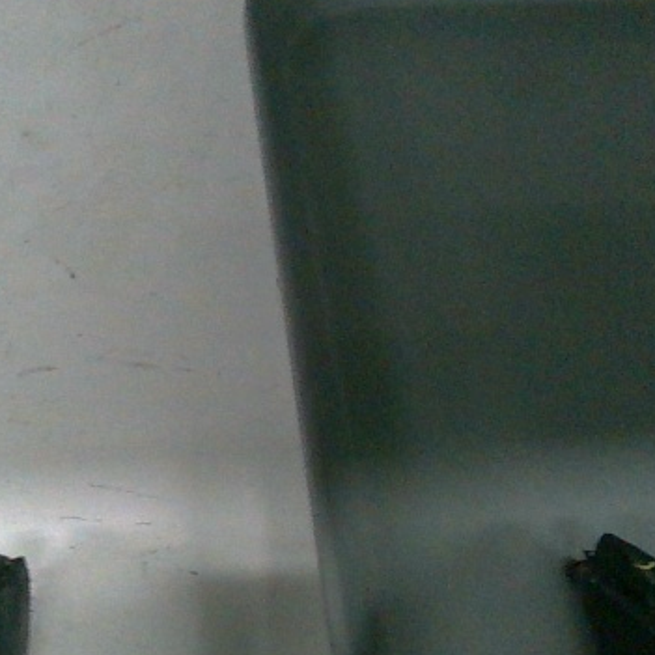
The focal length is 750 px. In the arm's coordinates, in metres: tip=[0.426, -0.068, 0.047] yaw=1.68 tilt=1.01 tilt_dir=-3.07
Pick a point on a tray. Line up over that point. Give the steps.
Tray: pixel (553, 316)
Going straight down, the gripper lands at: (288, 587)
Gap right in the image ≈ 0.047 m
Gap up in the image ≈ 0.044 m
Image right, in the arm's axes = (cos(yaw), sin(yaw)) = (cos(1.68), sin(1.68)) = (-0.109, 0.994)
Image up, in the arm's axes = (-sin(yaw), cos(yaw)) = (-0.994, -0.109)
Move = gap right × image right + gap up × image up = 0.047 × (-0.109, 0.994) + 0.044 × (-0.994, -0.109) = (-0.049, 0.042) m
Goal = tip + move = (0.426, -0.068) + (-0.049, 0.042) = (0.377, -0.026) m
Distance to move = √((-0.049)² + 0.042²) = 0.065 m
Lined up before the move (within 0.02 m)? 0.065 ≥ 0.02, so no
